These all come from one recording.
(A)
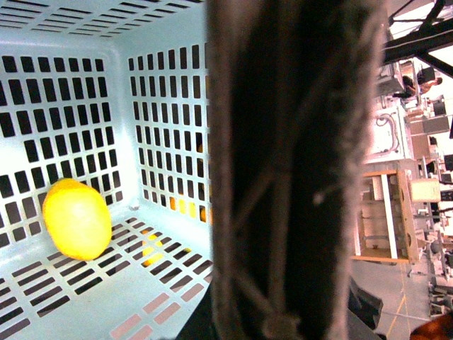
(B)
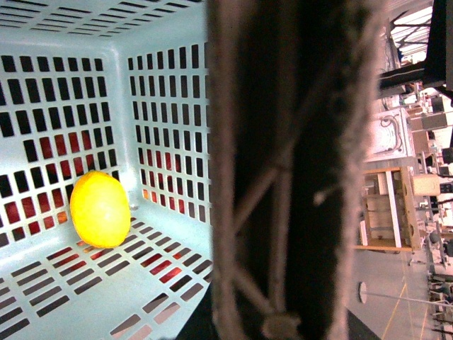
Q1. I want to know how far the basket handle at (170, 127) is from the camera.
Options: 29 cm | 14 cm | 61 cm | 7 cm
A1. 29 cm

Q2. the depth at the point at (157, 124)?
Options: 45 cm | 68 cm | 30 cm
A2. 30 cm

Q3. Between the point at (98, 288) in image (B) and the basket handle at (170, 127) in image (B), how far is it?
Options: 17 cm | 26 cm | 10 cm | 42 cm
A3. 17 cm

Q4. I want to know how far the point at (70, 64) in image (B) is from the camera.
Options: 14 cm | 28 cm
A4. 28 cm

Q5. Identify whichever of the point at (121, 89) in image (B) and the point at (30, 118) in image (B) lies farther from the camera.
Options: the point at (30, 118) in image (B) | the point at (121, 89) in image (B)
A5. the point at (121, 89) in image (B)

